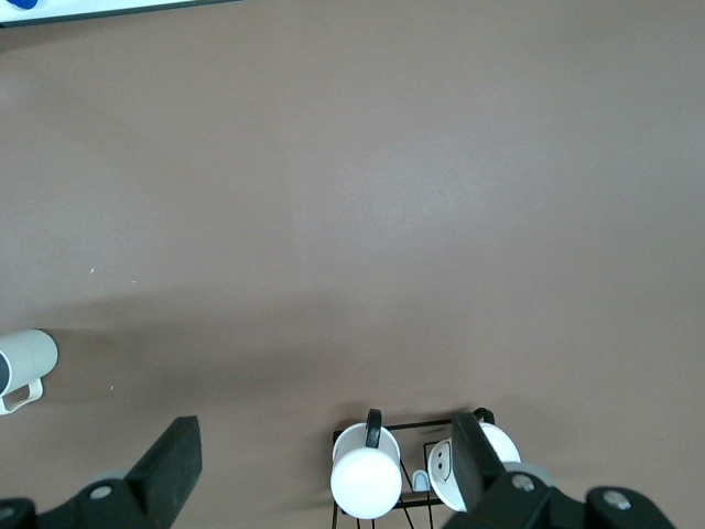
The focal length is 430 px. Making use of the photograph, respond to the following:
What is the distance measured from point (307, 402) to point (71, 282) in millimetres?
406

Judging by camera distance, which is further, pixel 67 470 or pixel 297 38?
pixel 67 470

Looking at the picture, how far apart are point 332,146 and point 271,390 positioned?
0.382 meters

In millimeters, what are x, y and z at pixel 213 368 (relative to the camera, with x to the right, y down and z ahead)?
(-219, 158, 655)

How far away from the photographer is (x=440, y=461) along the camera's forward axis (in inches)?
22.32

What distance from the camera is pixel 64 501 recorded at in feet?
2.200

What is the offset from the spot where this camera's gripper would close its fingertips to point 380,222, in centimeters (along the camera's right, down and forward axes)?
(4.8, -12.5, 47.3)

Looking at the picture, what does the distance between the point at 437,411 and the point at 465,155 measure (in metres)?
0.390

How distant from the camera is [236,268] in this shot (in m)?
0.643

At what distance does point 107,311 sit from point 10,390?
0.152 meters

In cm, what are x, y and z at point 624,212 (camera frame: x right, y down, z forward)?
(40.3, -8.1, 63.4)

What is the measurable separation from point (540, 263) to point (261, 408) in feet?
1.574

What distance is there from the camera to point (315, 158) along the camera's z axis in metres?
0.630

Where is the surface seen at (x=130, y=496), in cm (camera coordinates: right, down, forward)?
(-5.5, 5.6, 10.3)

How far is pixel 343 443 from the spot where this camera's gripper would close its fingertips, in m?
0.448

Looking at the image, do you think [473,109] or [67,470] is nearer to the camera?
[473,109]

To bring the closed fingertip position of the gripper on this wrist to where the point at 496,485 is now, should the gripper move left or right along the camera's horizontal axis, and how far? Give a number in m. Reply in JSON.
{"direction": "right", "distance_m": 0.046}

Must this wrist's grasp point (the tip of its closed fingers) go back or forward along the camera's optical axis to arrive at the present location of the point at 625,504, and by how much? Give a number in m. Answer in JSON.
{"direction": "back", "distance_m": 0.071}

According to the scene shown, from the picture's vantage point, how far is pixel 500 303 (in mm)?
645

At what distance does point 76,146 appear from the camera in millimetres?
629

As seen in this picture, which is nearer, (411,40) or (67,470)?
(411,40)

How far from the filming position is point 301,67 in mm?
619

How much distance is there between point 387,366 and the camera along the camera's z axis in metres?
0.653

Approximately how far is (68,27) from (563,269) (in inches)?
31.99

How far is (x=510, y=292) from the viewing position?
2.112 ft
